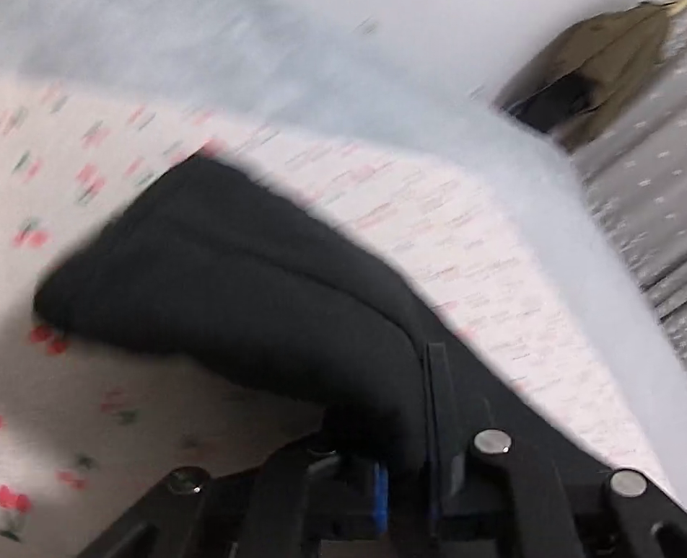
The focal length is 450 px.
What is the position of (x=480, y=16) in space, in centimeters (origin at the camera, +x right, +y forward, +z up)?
(55.0, 157.6, 110.9)

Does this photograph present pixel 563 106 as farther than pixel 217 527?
Yes

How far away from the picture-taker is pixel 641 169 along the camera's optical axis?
1.974 m

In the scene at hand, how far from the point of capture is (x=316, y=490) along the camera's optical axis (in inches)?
2.92

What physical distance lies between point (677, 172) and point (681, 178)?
0.038 m

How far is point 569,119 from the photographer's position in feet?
6.763

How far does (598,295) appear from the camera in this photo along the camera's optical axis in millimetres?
648

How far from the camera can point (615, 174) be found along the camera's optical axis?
6.796 feet

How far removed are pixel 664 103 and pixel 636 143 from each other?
305 millimetres

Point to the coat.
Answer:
(251, 297)

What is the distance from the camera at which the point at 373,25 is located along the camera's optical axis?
1421 mm

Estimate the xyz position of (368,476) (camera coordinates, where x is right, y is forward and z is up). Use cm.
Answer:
(0.4, 7.6, -3.6)

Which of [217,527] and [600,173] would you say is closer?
[217,527]

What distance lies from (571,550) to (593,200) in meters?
2.564

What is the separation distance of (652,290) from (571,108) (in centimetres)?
110.0

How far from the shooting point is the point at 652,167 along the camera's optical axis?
1.933 meters

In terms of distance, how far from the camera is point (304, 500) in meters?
0.069
